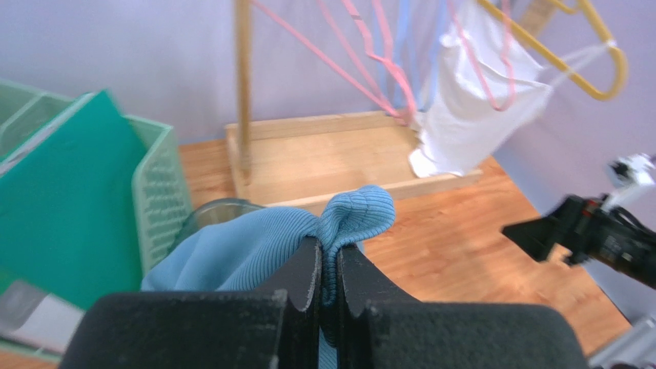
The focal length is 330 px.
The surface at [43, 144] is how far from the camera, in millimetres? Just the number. 304
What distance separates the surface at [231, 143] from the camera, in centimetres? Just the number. 70.6
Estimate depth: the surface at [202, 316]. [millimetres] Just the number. 33
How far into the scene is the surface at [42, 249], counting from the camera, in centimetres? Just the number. 32.3
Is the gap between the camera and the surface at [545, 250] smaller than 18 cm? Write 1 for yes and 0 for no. 0
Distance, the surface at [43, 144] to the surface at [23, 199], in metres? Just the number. 0.052
